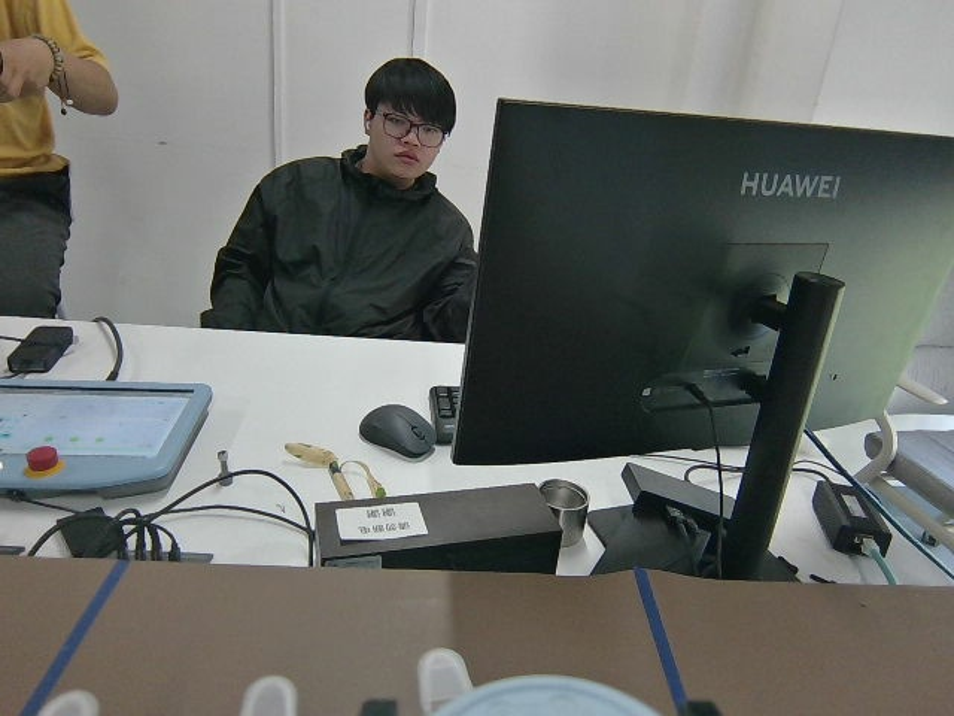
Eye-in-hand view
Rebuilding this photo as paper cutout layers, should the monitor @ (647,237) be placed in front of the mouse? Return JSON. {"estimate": "yes"}
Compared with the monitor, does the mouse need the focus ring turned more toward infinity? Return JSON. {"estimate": "yes"}
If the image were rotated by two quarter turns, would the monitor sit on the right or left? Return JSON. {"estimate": "left"}
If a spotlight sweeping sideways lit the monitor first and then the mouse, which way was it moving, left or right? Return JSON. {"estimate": "left"}
